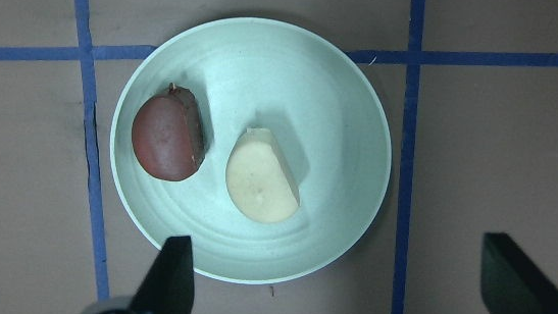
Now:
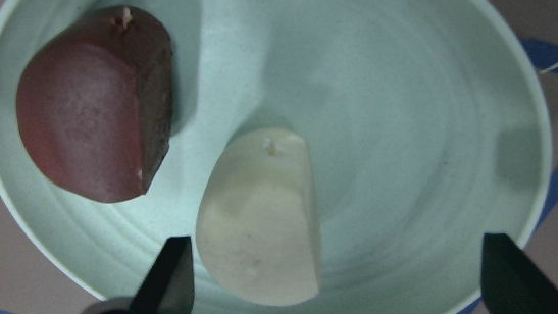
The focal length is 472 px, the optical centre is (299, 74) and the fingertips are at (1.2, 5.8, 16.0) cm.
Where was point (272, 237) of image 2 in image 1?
[263, 172]
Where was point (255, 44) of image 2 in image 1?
[234, 89]
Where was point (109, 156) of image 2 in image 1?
[177, 150]
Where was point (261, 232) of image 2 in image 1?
[257, 170]
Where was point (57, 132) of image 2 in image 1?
[152, 143]
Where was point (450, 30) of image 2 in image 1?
[316, 55]
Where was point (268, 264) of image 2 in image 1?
[266, 190]
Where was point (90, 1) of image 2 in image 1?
[155, 89]
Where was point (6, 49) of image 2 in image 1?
[122, 119]
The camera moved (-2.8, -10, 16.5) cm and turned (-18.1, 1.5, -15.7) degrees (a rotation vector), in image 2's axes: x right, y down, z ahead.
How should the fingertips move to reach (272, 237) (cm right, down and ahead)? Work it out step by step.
Same point in image 1: (263, 172)
Lens distortion: small
Corrected for the turn = (263, 172) rotated by (18.1, -1.5, 15.7) degrees = (246, 8)
Disparity in y = 8 - 237 = -229 px
Pixels from centre = 8 - 74 = -66 px
Depth = (focal length × move down - pixels from centre × move ahead) / disparity = (472 × (-10) - (-66) × 16.5) / (-229) = (-4720 - (-1089)) / (-229) = -3631 / (-229) = 15.9 cm
Right of the camera = (x - centre x) × depth / focal length = (272 - 299) × 15.9 / 472 = -0.9 cm
Down from the camera = (y - centre y) × depth / focal length = (237 - 74) × 15.9 / 472 = 5.5 cm
Offset = (right, down, depth) - fingertips = (-0.9, 5.5, 15.9) - (1.2, 5.8, 16.0) = (-2.1, -0.3, -0.1) cm
Between the fingers? maybe
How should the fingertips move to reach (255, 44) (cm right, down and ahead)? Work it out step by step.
Same point in image 1: (234, 89)
Lens distortion: small
Corrected for the turn = (234, 89) rotated by (18.1, -1.5, 15.7) degrees = (237, -84)
Disparity in y = -84 - 44 = -128 px
Pixels from centre = -84 - 74 = -158 px
Depth = (focal length × move down - pixels from centre × move ahead) / disparity = (472 × (-10) - (-158) × 16.5) / (-128) = (-4720 - (-2607)) / (-128) = -2113 / (-128) = 16.5 cm
Right of the camera = (x - centre x) × depth / focal length = (255 - 299) × 16.5 / 472 = -1.5 cm
Down from the camera = (y - centre y) × depth / focal length = (44 - 74) × 16.5 / 472 = -1.0 cm
Offset = (right, down, depth) - fingertips = (-1.5, -1.0, 16.5) - (1.2, 5.8, 16.0) = (-2.7, -6.8, 0.5) cm
Between the fingers? no
